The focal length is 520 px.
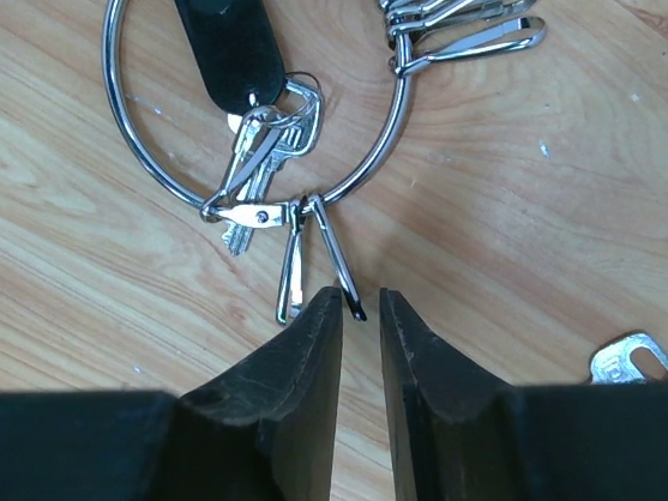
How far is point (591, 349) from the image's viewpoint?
145mm

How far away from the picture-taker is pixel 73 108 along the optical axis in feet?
0.496

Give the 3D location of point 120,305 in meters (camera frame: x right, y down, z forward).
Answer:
(-0.067, 0.017, 0.167)

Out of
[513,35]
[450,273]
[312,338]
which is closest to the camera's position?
[312,338]

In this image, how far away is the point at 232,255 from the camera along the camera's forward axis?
0.511 ft

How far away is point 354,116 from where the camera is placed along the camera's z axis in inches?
5.44

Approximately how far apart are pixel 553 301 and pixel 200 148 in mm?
109

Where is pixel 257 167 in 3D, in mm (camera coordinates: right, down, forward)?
(-21, -23, 146)

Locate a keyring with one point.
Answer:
(104, 62)

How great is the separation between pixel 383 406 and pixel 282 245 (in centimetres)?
6.0

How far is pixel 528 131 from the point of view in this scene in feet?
0.431

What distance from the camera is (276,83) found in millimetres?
135

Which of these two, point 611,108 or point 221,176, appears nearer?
point 611,108

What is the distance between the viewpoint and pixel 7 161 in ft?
0.524

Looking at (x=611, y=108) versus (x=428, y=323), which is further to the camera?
(x=428, y=323)

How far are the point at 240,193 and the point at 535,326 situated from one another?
3.67 inches

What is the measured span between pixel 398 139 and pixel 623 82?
5.9 cm

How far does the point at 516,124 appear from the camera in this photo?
13.1 centimetres
